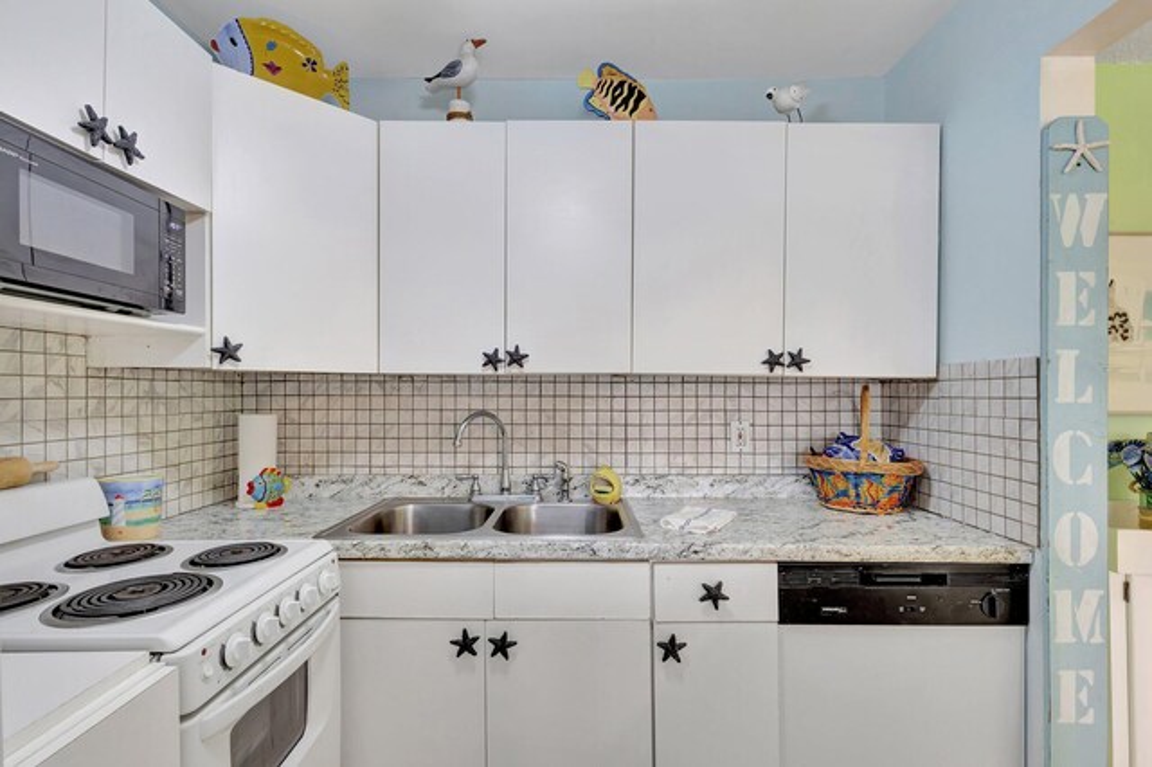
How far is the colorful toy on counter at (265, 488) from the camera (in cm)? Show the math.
Endpoints: (245, 487), (290, 487)
Actual size ~ 15.2 cm
Size in pixels = 290 - 245 = 45 px
Focal length ~ 580 px
Depth = focal length * actual size / size in pixels = 580 * 15.2 / 45 = 195.9 cm
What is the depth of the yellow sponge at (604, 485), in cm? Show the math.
Endpoints: (606, 465), (606, 505)
Actual size ~ 13.9 cm
Size in pixels = 505 - 465 = 40 px
Depth = focal length * actual size / size in pixels = 580 * 13.9 / 40 = 201.6 cm
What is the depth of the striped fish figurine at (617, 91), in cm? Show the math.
Endpoints: (582, 103), (654, 104)
Actual size ~ 23.6 cm
Size in pixels = sqrt((654 - 582)**2 + (104 - 103)**2) = 72 px
Depth = focal length * actual size / size in pixels = 580 * 23.6 / 72 = 190.1 cm
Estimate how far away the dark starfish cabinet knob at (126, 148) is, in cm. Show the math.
Endpoints: (116, 126), (142, 160)
Actual size ~ 9.1 cm
Size in pixels = sqrt((142 - 116)**2 + (160 - 126)**2) = 43 px
Depth = focal length * actual size / size in pixels = 580 * 9.1 / 43 = 122.7 cm
